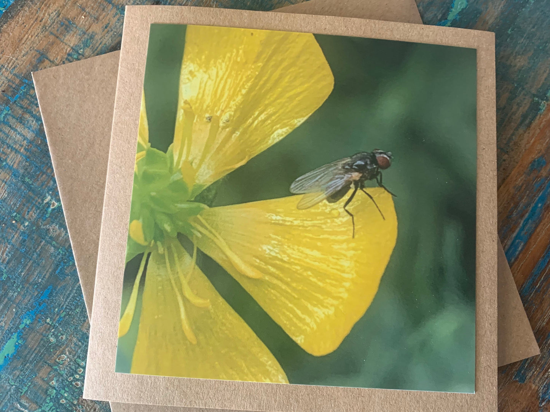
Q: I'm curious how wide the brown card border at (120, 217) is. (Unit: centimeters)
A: 16.9 centimeters
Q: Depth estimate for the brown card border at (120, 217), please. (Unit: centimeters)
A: 17.6 centimeters
